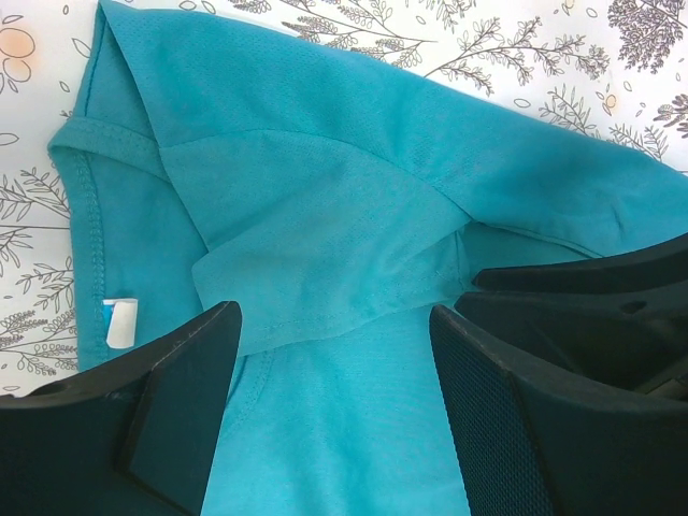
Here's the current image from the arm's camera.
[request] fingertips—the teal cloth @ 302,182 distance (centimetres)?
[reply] Around 7.5 centimetres, I'd say.
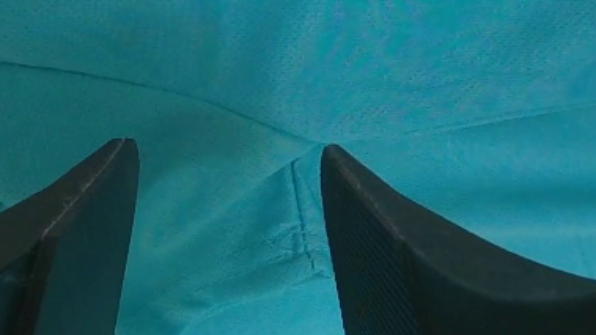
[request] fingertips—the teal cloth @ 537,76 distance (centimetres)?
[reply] Around 12.2 centimetres, I'd say.
